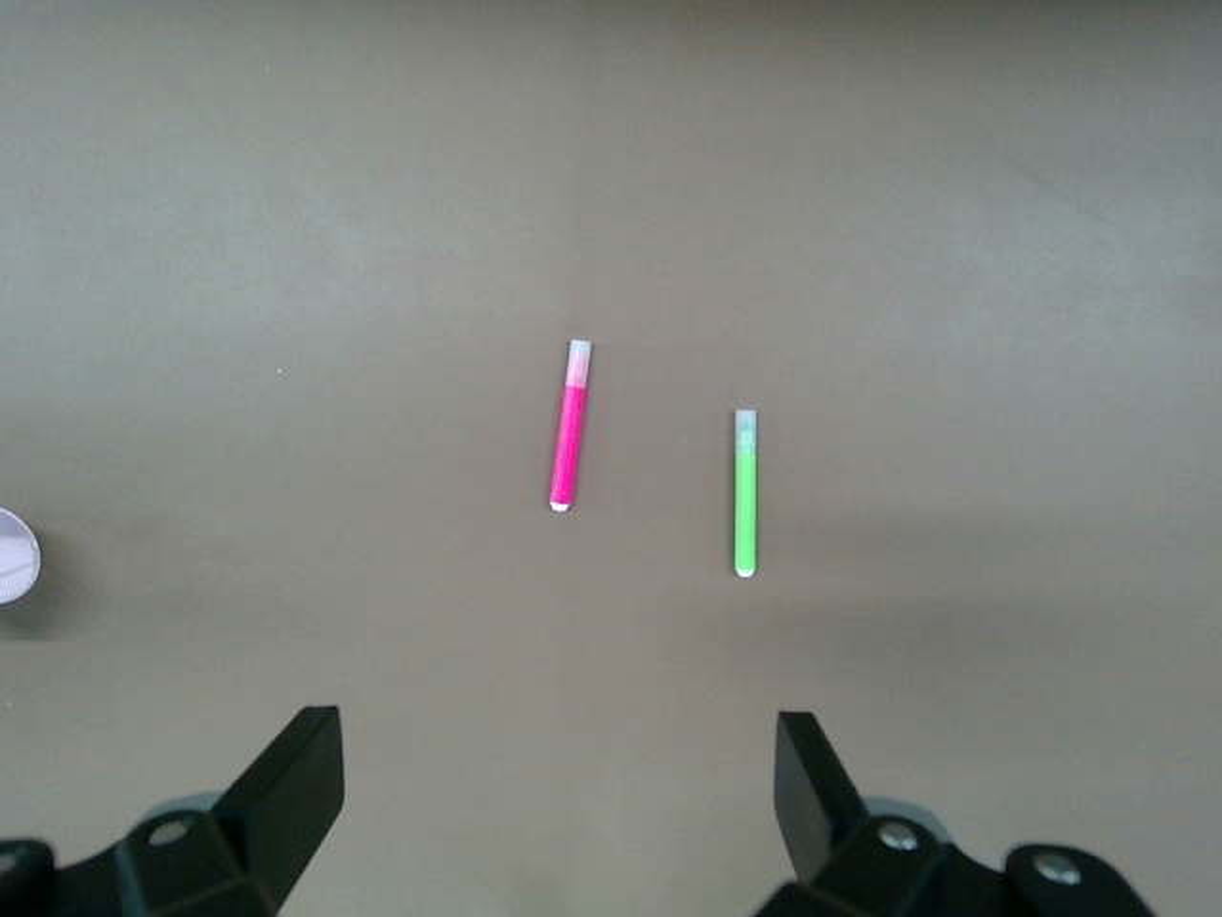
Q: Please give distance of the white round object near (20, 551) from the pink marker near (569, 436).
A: ~44.0 cm.
